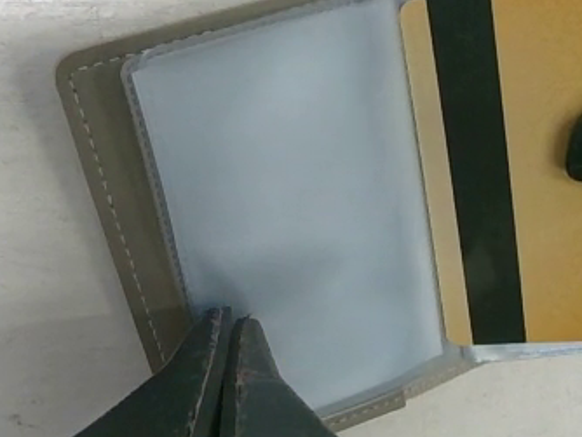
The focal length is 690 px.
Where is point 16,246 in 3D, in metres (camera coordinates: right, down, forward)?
(-0.055, 0.006, 0.133)

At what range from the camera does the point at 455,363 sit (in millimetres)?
176

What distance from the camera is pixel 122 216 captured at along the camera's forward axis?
0.458 ft

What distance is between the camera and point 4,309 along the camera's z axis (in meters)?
0.135

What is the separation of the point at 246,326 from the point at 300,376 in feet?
0.110

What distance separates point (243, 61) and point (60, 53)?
0.117ft

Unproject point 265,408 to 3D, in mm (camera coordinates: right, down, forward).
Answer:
(-3, 25, 91)

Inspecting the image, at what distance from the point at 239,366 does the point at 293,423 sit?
2.4 cm

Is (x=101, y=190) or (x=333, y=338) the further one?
(x=333, y=338)

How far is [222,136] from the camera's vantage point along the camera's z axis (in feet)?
0.466

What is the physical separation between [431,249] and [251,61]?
0.061 metres

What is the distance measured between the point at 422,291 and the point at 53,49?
0.098m

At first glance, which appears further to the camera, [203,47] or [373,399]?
[373,399]

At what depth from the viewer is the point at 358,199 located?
0.154 metres

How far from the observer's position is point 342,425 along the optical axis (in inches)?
6.81

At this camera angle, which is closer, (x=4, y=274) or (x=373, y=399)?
(x=4, y=274)

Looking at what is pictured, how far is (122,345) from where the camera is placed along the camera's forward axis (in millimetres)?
146

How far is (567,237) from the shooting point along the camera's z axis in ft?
0.503

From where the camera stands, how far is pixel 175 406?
3.55 inches

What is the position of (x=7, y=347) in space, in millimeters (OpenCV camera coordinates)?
(-58, 27, 137)

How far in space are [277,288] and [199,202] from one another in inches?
1.04
